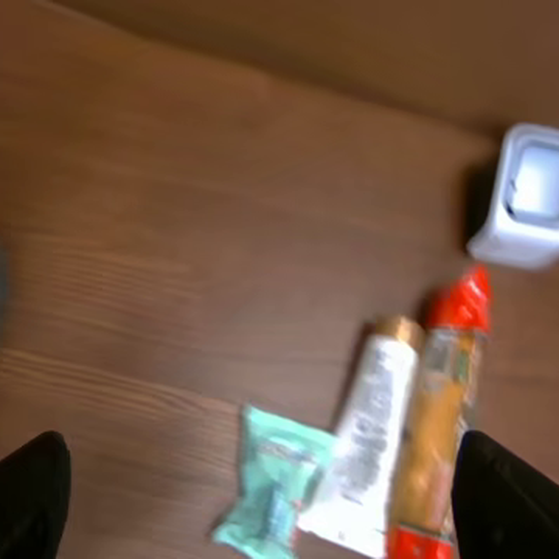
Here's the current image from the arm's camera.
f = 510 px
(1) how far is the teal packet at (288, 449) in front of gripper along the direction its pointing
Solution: 275 millimetres
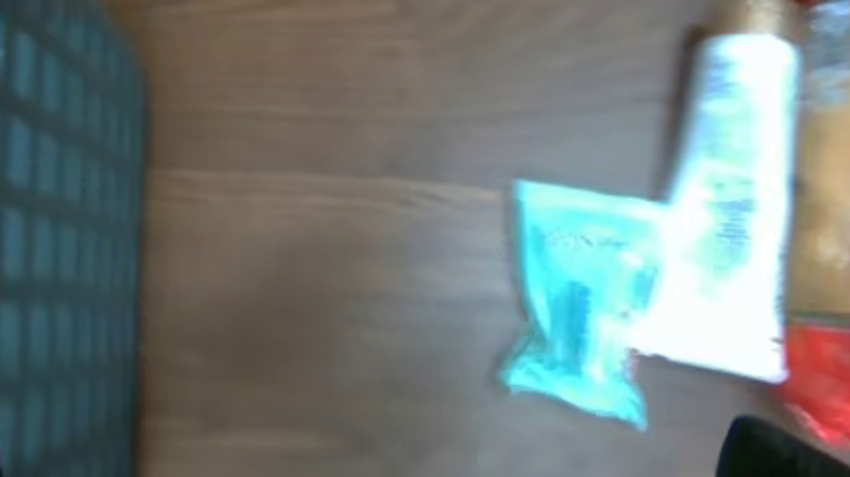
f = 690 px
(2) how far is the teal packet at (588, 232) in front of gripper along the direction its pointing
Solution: 285 millimetres
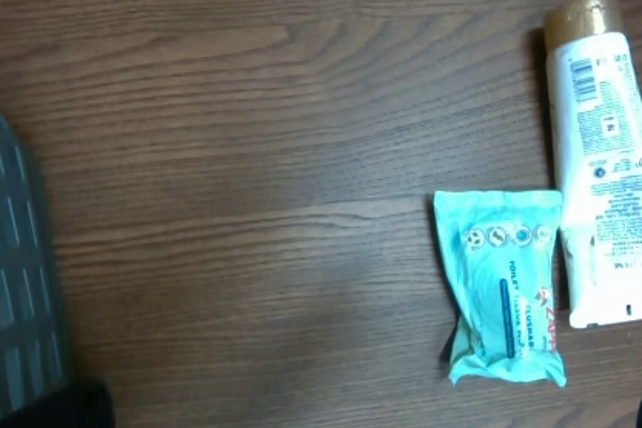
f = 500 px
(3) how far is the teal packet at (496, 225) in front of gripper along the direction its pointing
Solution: 221 millimetres
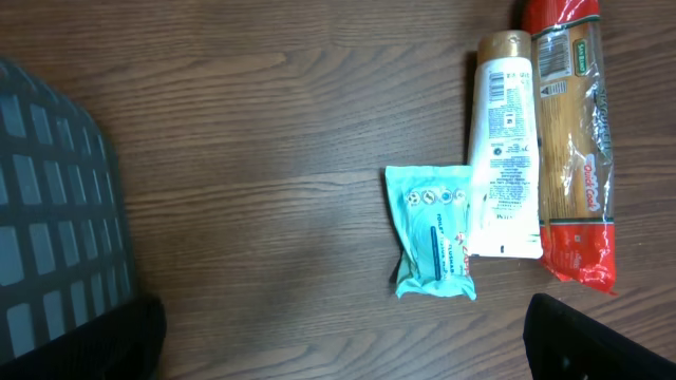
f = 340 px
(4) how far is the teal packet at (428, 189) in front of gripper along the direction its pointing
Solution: 221 millimetres
